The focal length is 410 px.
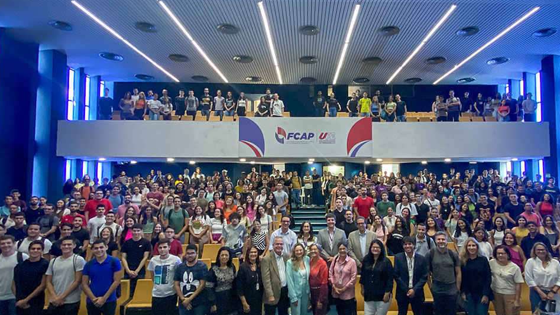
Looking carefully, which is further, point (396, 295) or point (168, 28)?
point (168, 28)

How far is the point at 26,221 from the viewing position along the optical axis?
25.5 ft

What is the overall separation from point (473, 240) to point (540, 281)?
34.0 inches

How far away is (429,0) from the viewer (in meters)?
9.18

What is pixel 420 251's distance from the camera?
5.46 m

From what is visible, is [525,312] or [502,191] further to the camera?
[502,191]

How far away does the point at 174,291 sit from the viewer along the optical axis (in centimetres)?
486

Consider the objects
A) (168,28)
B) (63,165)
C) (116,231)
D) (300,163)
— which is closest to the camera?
(116,231)

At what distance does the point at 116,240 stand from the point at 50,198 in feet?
24.7

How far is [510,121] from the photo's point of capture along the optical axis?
12.4 meters

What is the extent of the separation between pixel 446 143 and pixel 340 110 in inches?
189

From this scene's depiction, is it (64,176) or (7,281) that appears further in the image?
(64,176)

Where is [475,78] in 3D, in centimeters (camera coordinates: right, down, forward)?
(780, -314, 1572)

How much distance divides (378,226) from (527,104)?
9.00 meters

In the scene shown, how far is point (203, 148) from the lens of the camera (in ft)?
41.0

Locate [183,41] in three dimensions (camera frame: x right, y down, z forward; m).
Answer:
(-2.78, -3.41, 12.33)

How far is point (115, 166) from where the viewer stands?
1758cm

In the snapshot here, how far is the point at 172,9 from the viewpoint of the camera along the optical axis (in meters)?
10.1

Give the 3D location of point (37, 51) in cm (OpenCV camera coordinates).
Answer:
(-689, -303, 1246)

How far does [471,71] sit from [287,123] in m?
7.51

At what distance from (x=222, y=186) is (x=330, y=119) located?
4.04 metres

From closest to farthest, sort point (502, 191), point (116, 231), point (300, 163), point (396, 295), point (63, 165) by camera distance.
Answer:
1. point (396, 295)
2. point (116, 231)
3. point (502, 191)
4. point (63, 165)
5. point (300, 163)

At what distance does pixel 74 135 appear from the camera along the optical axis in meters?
12.9
